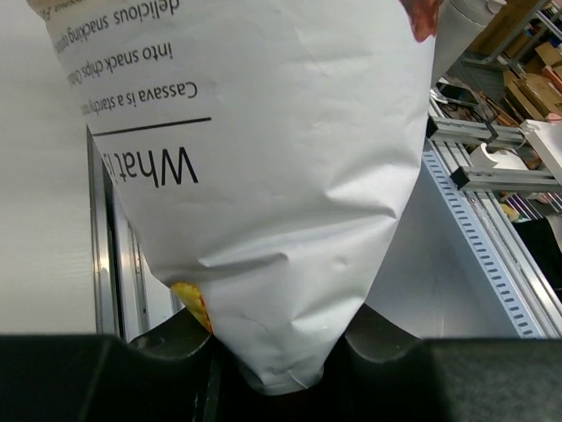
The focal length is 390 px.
[request] Which one's nearer, pixel 134,294 or pixel 366,74?
[reply] pixel 366,74
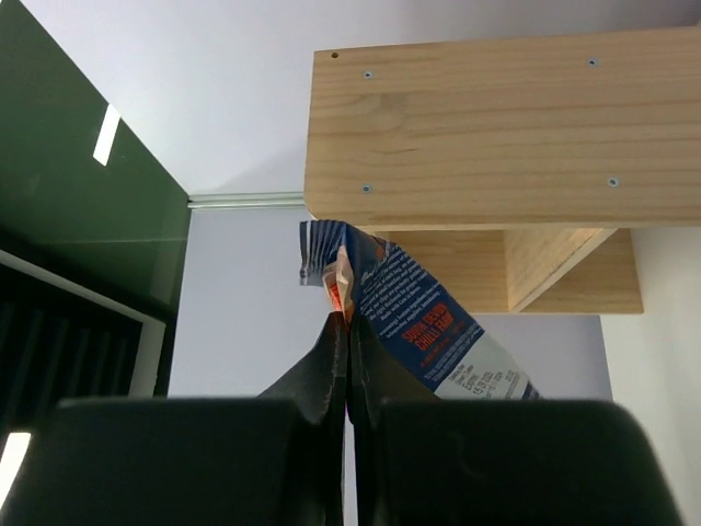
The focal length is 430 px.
[request] Which one's nearer, pixel 59,299 or pixel 401,195?
[reply] pixel 401,195
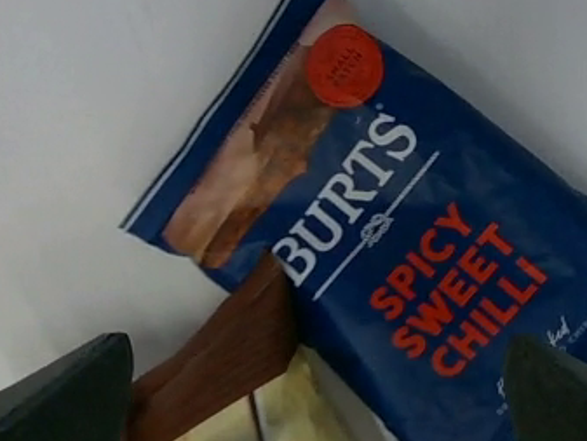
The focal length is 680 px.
[request] Which one's nearer, pixel 462,108 or pixel 11,44?
[reply] pixel 462,108
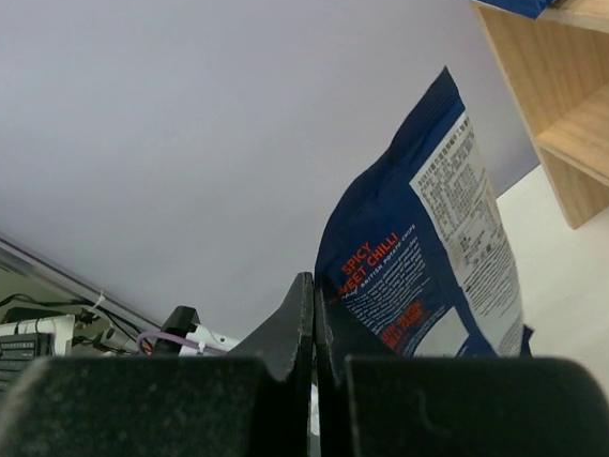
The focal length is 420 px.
[request] Which one's nearer, pixel 71,148 or pixel 541,201?
[reply] pixel 71,148
